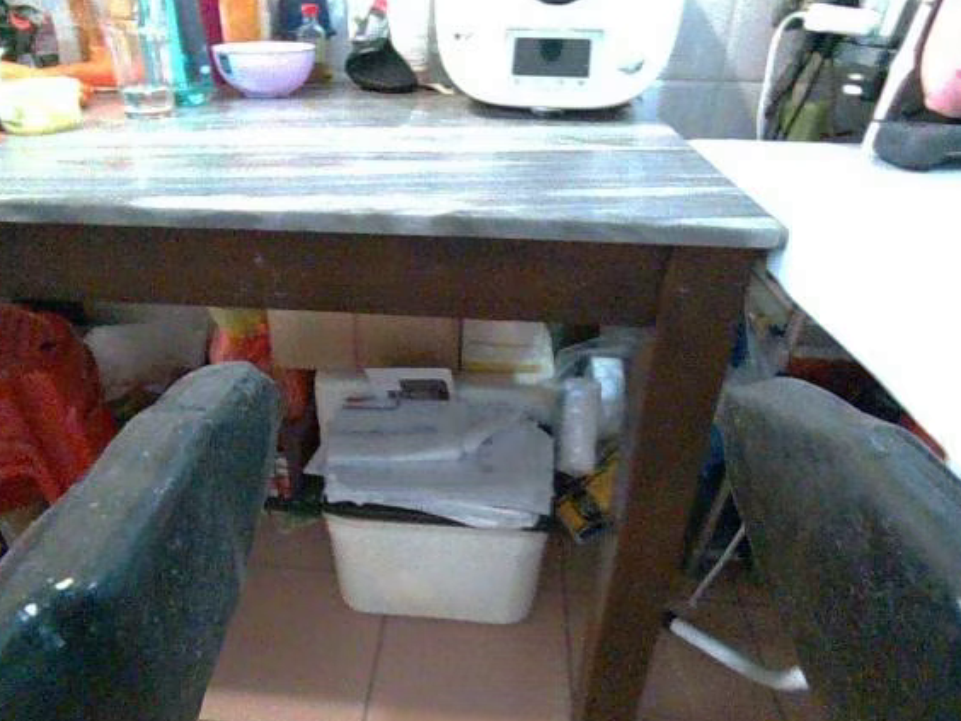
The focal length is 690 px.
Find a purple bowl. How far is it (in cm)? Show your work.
Position in the image: (258, 67)
Endpoints: (218, 69), (310, 69)
Size in the image = 310 - 218 = 92 px
Physical size ≈ 11.5 cm
Depth = focal length * physical size / size in the image = 690 * 11.5 / 92 = 86.2 cm
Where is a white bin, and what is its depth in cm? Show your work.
Position in the image: (409, 570)
Endpoints: (335, 562), (537, 579)
Size in the image = sqrt((537 - 335)^2 + (579 - 562)^2) = 203 px
Physical size ≈ 28.1 cm
Depth = focal length * physical size / size in the image = 690 * 28.1 / 203 = 95.5 cm
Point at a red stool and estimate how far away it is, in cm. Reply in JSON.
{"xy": [0, 416], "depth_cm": 75.6}
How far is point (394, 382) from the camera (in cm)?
101.1
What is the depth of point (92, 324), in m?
1.219
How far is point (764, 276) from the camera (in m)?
0.487
